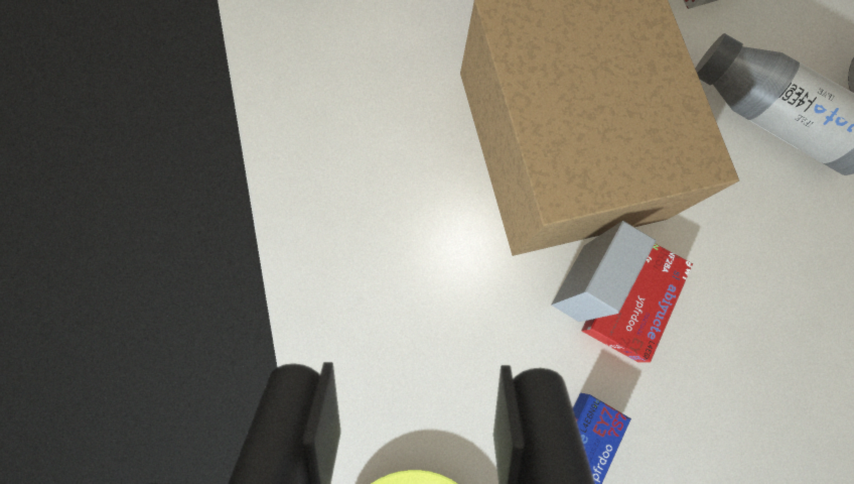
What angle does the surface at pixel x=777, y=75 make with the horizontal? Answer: 17 deg
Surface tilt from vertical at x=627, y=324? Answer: 90 deg
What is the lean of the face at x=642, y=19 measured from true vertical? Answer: 90 deg
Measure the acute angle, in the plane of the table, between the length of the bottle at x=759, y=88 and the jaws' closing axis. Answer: 32 deg
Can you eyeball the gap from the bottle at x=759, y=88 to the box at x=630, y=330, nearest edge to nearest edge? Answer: 11cm
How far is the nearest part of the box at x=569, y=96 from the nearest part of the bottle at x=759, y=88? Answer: 4cm
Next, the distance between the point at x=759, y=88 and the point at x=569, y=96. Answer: 14cm
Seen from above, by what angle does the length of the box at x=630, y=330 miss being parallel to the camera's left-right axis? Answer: 61 deg
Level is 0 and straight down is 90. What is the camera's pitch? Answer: 77 deg
